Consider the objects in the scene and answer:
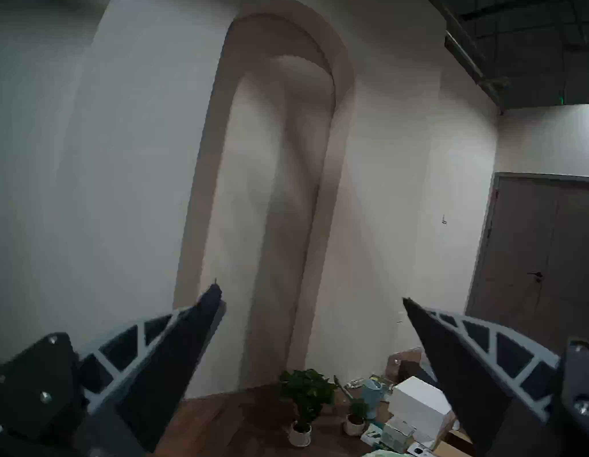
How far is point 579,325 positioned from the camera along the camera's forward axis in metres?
2.214

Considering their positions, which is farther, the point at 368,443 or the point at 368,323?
the point at 368,323

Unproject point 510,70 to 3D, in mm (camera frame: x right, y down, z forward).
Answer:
(3402, -2531, 3686)

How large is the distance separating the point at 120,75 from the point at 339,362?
1916 mm

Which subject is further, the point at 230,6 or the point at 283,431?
the point at 283,431

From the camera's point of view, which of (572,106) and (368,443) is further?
(572,106)

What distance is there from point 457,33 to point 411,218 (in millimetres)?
1945

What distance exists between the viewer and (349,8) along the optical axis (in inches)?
57.70

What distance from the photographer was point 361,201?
1.707 m

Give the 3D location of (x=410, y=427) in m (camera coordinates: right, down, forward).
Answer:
(0.569, 1.000, 1.248)

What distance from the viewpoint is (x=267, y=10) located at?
1.331 meters

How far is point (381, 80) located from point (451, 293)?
95.45 inches

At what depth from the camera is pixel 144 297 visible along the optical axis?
1.121m

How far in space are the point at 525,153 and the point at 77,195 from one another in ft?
13.472

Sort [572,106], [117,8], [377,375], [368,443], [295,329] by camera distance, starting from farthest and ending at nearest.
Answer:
1. [572,106]
2. [377,375]
3. [295,329]
4. [368,443]
5. [117,8]

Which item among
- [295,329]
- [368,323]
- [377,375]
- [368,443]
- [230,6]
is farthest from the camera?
[377,375]

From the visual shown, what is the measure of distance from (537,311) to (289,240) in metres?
2.977

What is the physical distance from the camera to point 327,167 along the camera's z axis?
66.68 inches

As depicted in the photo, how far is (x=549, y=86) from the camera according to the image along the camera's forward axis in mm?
3352

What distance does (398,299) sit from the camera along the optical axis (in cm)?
205.4

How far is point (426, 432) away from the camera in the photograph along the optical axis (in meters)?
1.199

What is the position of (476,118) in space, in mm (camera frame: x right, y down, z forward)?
(2027, -1241, 2805)

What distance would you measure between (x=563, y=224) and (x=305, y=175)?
297.2cm
